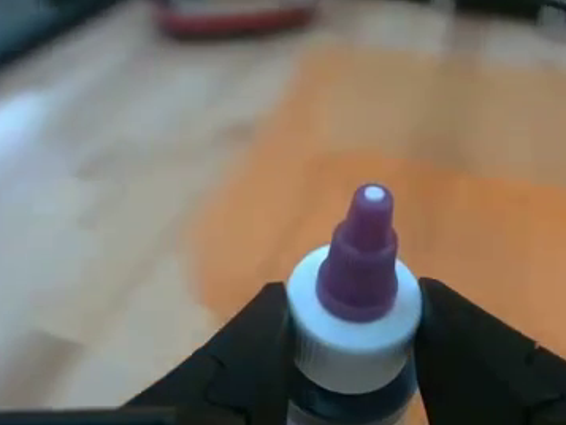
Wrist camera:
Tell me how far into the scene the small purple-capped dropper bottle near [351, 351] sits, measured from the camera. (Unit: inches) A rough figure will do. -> 4 inches
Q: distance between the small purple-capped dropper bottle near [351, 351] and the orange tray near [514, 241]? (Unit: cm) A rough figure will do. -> 21 centimetres
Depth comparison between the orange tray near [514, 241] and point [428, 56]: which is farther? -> point [428, 56]
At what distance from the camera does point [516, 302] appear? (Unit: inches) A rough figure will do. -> 9 inches
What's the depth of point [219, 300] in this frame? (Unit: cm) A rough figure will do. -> 24 centimetres
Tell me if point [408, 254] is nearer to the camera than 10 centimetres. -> no
